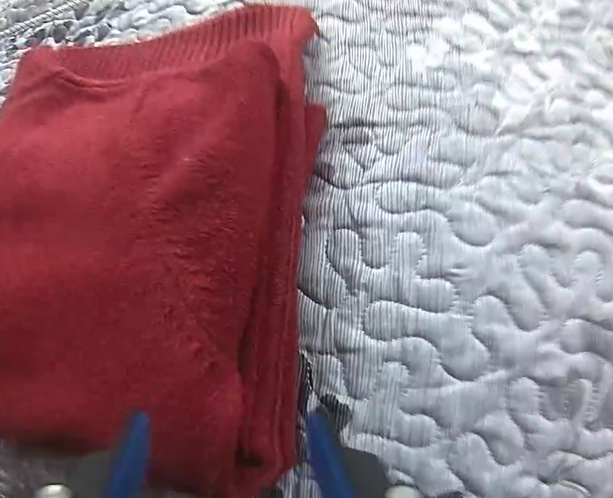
From the camera, how far is the spot at pixel (437, 276)?
=> 19.6 centimetres
Is it the spot at pixel (222, 443) or the quilt at (530, 255) that's closer to the camera?
=> the spot at pixel (222, 443)
What's farther from the viewpoint: the spot at pixel (475, 481) or the spot at pixel (354, 131)?
=> the spot at pixel (354, 131)
Which object lies further away from the lens, the spot at pixel (395, 160) or the spot at pixel (127, 458)?
=> the spot at pixel (395, 160)
What's the camera depth reading for the spot at pixel (333, 345)?
=> 19.4 centimetres
Tell me how far it is between the quilt at (530, 255) and the spot at pixel (333, 345).
=> 11.1 centimetres
